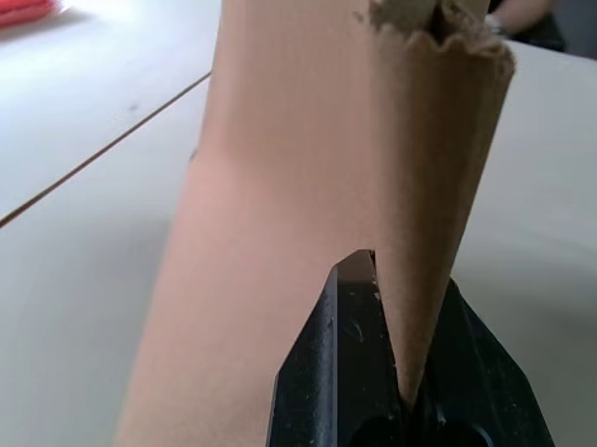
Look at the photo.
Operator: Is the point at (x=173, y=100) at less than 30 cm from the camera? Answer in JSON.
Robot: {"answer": false}
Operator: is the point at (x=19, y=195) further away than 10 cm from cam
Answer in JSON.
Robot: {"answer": true}
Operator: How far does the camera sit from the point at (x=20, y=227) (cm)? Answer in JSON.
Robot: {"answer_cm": 25.7}
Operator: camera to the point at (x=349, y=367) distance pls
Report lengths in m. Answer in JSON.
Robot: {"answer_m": 0.060}
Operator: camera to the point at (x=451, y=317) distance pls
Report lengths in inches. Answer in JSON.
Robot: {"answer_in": 2.6}
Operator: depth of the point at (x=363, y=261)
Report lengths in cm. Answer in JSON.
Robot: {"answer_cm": 8.0}
